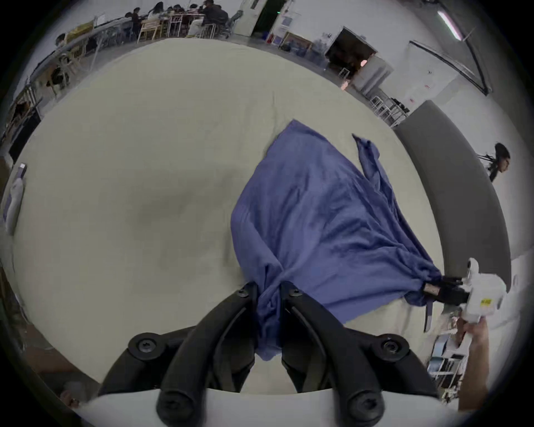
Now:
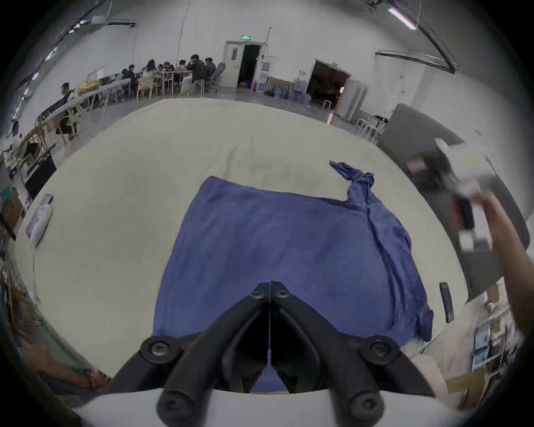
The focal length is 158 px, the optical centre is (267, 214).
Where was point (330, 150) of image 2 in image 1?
[352, 123]
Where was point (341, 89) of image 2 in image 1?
[363, 62]
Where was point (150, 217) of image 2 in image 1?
[134, 191]
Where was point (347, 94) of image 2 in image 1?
[368, 69]
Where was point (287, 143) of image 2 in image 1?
[313, 105]
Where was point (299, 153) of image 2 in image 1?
[326, 122]
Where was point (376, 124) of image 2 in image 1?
[391, 106]
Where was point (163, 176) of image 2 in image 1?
[156, 128]
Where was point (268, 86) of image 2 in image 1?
[285, 40]
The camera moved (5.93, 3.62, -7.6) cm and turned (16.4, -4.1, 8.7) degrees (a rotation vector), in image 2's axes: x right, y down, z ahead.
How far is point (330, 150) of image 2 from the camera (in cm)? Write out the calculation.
Match in image 1: (352, 123)
Lens distortion: too large to triangulate
Estimated depth ≈ 64.9 cm
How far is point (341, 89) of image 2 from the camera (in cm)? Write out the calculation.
Match in image 1: (363, 62)
Lens distortion: too large to triangulate
Estimated depth ≈ 495.1 cm
